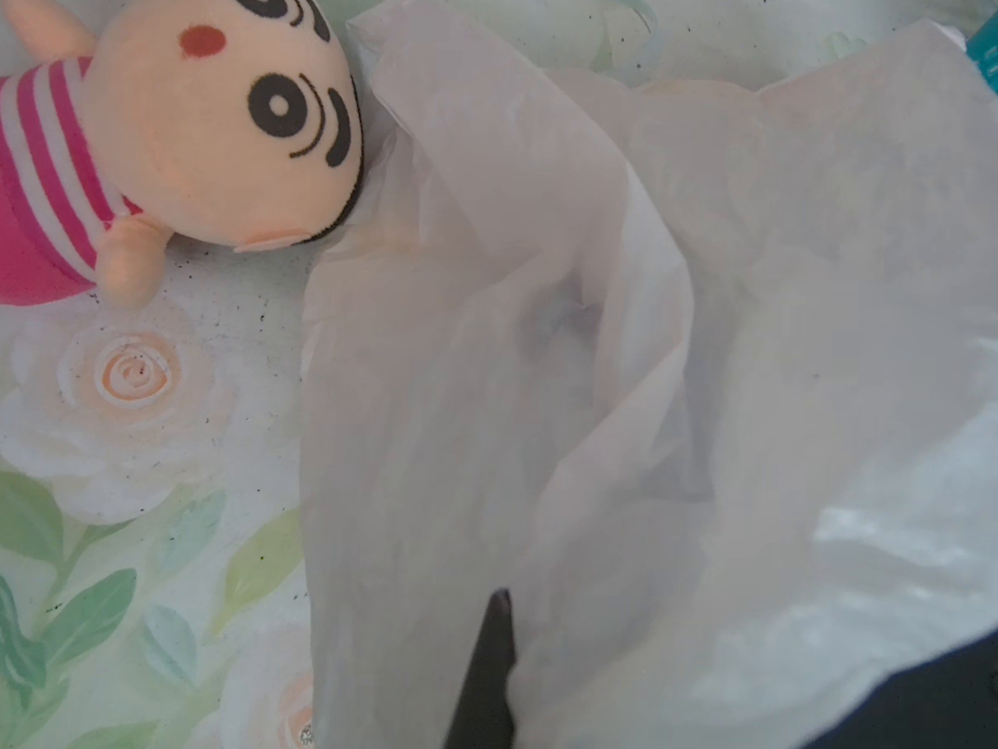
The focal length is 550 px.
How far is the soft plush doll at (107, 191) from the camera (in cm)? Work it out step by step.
Actual size ~ 12.4 cm
Opposite edges: (60, 5), (137, 305)
Apparent size = sqrt((137 - 60)**2 + (305 - 5)**2) = 310 px
Depth = focal length * actual size / apparent size = 550 * 12.4 / 310 = 22.0 cm
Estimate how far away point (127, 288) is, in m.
0.22
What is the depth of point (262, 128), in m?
0.22
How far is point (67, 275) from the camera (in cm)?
23.3
